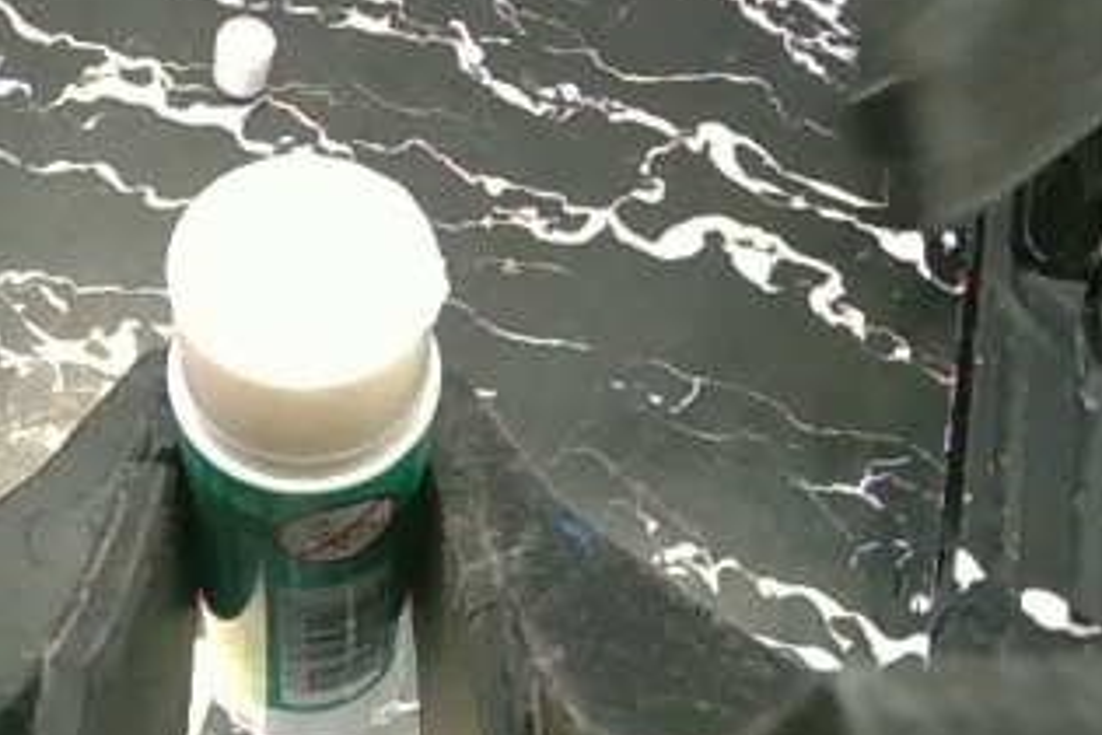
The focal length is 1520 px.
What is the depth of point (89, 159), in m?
0.518
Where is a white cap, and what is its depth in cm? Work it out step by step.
Pixel: (309, 274)
Endpoints: (307, 155), (307, 474)
Span in pixels = 474 − 155 = 319 px
Real span ≈ 2.1 cm
Distance = focal length × real span / span in pixels = 1520 × 2.1 / 319 = 10.0 cm
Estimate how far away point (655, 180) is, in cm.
55.3
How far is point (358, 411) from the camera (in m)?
0.096
